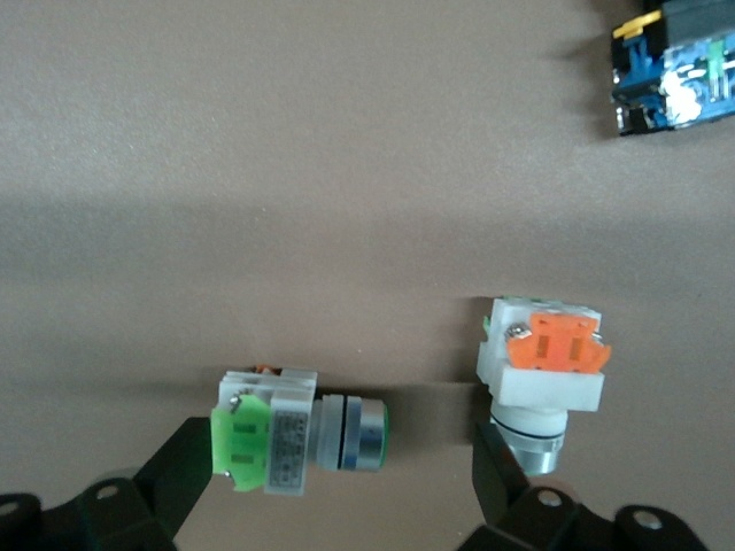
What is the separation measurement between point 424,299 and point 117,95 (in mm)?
134

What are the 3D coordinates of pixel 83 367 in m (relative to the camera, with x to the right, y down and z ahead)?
(-0.113, 0.034, 0.173)

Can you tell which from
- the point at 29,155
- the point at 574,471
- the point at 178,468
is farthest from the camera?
the point at 574,471

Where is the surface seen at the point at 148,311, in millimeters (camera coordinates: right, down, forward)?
(-86, 12, 171)

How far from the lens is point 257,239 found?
167 mm

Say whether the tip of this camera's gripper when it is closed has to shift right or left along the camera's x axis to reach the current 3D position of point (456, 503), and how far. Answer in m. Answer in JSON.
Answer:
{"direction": "right", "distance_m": 0.047}

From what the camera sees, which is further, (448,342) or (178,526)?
(448,342)

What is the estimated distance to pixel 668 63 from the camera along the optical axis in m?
0.138

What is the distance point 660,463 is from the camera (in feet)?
0.630

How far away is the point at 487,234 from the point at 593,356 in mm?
57

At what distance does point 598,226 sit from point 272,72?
135 mm

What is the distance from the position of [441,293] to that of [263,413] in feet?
0.260

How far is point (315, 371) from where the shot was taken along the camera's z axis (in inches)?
7.00

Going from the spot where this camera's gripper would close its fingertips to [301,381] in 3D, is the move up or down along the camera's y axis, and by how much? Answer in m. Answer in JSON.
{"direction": "up", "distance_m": 0.024}

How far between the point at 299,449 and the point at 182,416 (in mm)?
58

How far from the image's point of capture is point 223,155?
162 millimetres

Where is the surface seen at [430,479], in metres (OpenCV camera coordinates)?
(0.025, 0.085, 0.188)

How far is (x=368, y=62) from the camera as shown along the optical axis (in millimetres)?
158

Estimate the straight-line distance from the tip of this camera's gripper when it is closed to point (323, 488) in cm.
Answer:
3.6

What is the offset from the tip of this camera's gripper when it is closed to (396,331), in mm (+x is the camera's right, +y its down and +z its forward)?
(20, -42, 12)

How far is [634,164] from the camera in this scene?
16.9 centimetres

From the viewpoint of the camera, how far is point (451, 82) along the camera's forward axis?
6.32 inches

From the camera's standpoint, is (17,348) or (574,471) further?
(574,471)

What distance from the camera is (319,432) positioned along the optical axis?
160mm

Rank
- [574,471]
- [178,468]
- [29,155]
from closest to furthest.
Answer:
[178,468], [29,155], [574,471]

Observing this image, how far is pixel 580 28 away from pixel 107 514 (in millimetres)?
205

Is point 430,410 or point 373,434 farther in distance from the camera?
point 430,410
